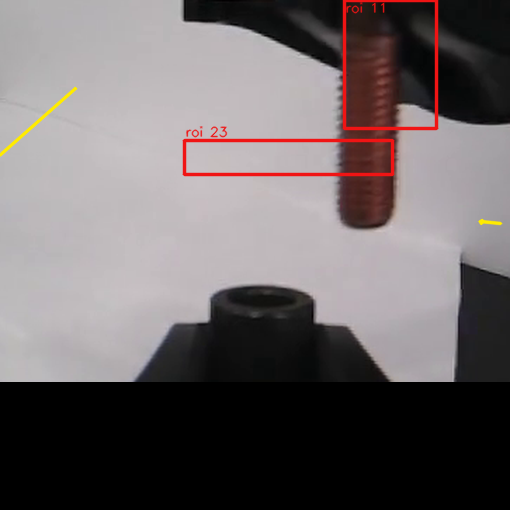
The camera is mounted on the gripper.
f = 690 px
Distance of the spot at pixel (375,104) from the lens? Around 137 millimetres.
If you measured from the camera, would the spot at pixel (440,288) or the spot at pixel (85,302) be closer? The spot at pixel (85,302).
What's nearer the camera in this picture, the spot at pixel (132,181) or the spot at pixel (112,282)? The spot at pixel (112,282).
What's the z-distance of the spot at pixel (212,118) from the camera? Around 717 millimetres.
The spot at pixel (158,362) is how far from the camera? Around 100 millimetres.
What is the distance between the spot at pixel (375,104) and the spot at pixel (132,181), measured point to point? Around 592 millimetres.
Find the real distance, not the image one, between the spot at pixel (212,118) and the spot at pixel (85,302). Around 263 millimetres.
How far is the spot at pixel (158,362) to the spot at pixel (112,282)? Around 469 millimetres.
